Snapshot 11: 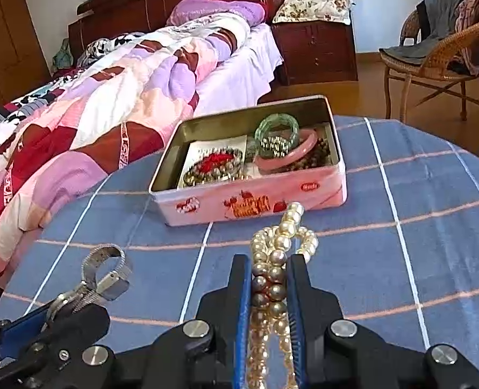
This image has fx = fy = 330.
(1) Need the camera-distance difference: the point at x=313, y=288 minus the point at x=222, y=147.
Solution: Approximately -13.6 in
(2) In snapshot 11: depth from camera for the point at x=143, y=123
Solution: Approximately 32.1 in
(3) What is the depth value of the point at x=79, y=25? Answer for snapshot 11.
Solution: Approximately 98.6 in
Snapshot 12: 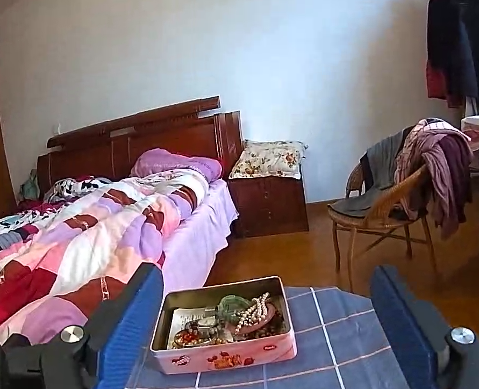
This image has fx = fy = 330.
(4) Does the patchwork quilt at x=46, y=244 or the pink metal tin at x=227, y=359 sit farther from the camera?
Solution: The patchwork quilt
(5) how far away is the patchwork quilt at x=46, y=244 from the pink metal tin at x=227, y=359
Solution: Approximately 38.3 in
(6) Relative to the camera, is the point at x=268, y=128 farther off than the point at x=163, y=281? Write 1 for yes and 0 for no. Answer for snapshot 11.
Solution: 1
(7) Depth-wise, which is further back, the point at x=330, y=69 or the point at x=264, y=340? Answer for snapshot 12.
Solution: The point at x=330, y=69
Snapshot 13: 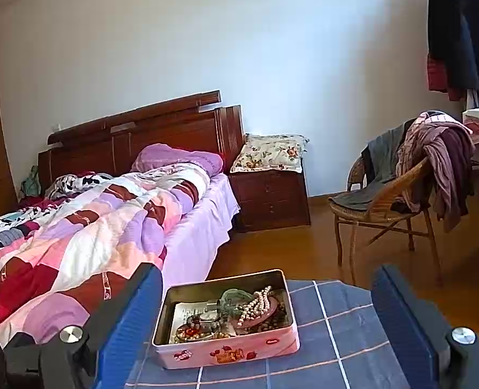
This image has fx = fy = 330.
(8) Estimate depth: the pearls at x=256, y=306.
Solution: Approximately 18.6 in
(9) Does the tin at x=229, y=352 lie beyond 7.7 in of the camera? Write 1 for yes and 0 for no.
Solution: 1
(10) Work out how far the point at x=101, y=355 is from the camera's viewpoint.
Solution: Approximately 3.1 in
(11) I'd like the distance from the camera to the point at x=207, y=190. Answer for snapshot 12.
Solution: Approximately 80.1 in
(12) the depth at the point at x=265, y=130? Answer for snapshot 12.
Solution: Approximately 101.6 in
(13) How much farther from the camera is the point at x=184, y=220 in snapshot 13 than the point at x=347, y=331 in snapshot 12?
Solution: 44.8 in
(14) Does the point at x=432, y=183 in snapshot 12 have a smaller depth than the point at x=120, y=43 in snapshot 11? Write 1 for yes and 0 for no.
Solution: 1
